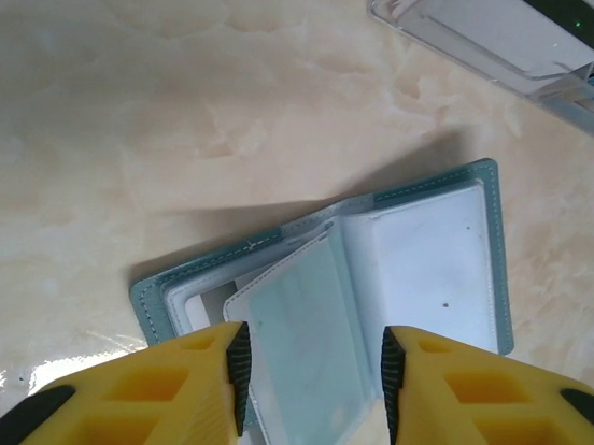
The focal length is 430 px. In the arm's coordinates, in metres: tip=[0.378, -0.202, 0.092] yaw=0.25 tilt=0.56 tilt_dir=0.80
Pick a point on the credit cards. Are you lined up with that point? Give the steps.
Credit cards: pixel (514, 15)
Spot straight below the gripper: (228, 257)
Error right in the picture: about 0.104 m
Error up in the picture: about 0.088 m
Picture right, in the arm's axes = (cos(yaw), sin(yaw)) = (cos(0.25), sin(0.25)) = (0.969, 0.247)
Picture up, in the arm's axes = (-sin(yaw), cos(yaw)) = (-0.247, 0.969)
Move = error right * picture right + error up * picture up = 0.104 * (0.969, 0.247) + 0.088 * (-0.247, 0.969) = (0.079, 0.111) m
New position = tip + move = (0.378, -0.202) + (0.079, 0.111) = (0.457, -0.091) m
Distance to move = sqrt(0.079^2 + 0.111^2) = 0.136 m
Lined up (within 0.02 m)? 0.136 >= 0.02, so no
